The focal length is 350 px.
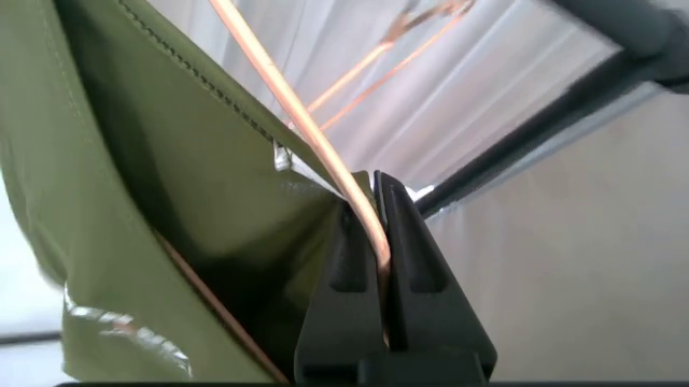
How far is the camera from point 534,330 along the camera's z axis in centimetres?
121.5

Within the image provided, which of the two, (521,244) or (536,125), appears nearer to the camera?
(536,125)

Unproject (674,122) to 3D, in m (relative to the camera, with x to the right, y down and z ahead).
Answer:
(0.939, -0.203, 0.969)

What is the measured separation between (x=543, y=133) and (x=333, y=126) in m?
0.940

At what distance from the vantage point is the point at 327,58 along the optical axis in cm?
90.7

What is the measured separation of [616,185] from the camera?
3.505 ft

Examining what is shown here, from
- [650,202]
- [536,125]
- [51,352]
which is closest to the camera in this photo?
[536,125]

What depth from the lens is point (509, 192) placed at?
1.346m

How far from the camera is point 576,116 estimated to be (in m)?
0.238

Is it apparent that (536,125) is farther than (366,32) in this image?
No

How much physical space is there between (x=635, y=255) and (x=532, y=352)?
0.469m

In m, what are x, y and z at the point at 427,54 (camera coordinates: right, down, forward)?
(0.234, -0.379, 0.941)

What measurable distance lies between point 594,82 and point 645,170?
3.551ft

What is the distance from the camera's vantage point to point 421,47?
91.8 cm

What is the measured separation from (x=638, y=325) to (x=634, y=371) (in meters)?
0.133

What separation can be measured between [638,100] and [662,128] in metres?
0.107

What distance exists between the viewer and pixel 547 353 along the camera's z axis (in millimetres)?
1178

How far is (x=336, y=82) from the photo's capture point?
0.974m

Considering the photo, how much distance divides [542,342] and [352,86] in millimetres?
1075

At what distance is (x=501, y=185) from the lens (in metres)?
1.371

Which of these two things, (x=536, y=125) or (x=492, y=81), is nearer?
(x=536, y=125)

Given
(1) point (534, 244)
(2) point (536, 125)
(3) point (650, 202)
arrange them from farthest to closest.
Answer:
1. (1) point (534, 244)
2. (3) point (650, 202)
3. (2) point (536, 125)

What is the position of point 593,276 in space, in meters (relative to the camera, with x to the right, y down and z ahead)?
(0.800, 0.263, 1.093)
